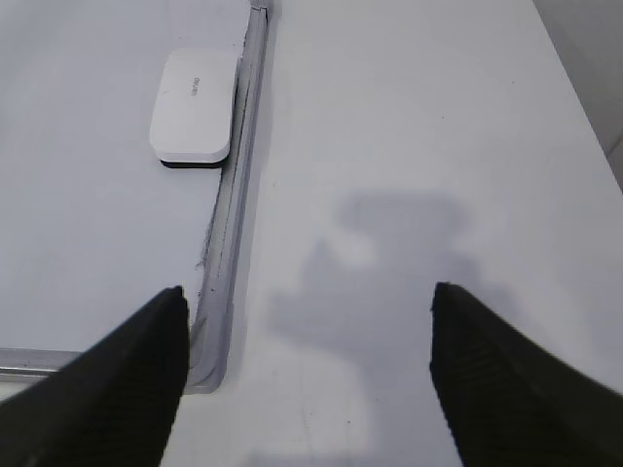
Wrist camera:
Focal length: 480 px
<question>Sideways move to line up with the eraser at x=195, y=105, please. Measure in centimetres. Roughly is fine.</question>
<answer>left 9 cm</answer>
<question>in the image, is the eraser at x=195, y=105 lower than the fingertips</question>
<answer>no</answer>
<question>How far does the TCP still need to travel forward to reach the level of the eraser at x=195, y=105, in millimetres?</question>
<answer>about 294 mm</answer>
